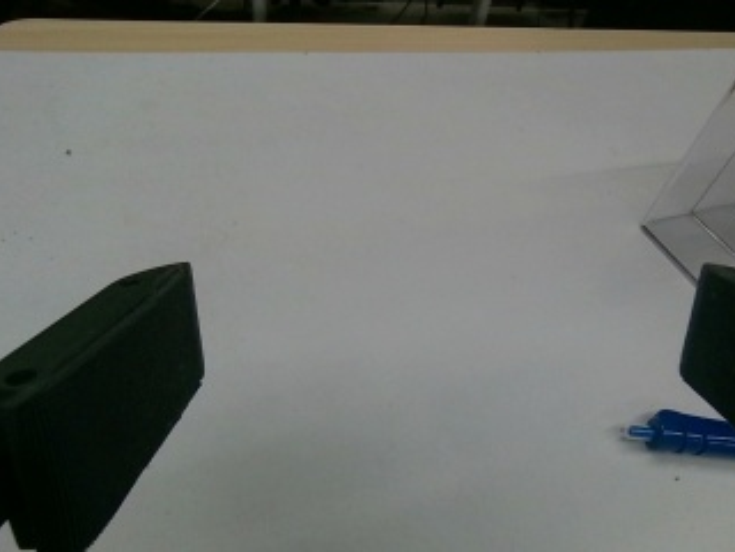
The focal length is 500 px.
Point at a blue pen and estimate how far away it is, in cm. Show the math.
Position in the image: (681, 433)
Endpoints: (692, 454), (697, 418)
Size in the image = sqrt((697 - 692)**2 + (454 - 418)**2) = 36 px
True size ~ 1.4 cm
Distance from the camera = focal length * true size / size in the image = 500 * 1.4 / 36 = 19.4 cm
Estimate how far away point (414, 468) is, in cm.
17.1
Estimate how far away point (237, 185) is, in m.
0.252
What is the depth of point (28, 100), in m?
0.270
